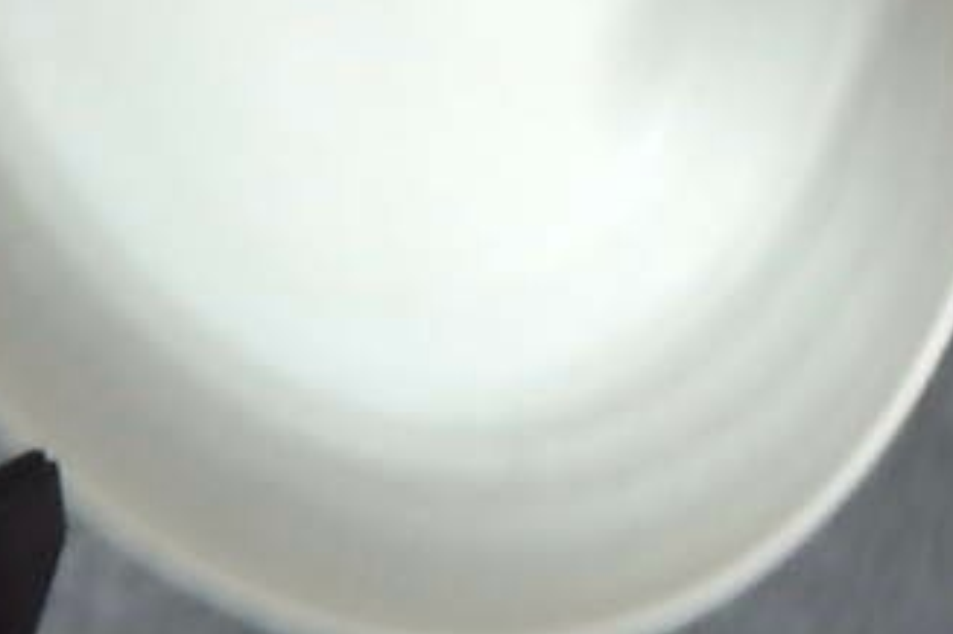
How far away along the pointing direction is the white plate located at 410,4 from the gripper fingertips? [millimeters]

81 mm

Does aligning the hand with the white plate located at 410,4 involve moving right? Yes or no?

No

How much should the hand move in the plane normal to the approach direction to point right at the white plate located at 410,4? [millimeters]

Left: 20 mm; up: 27 mm

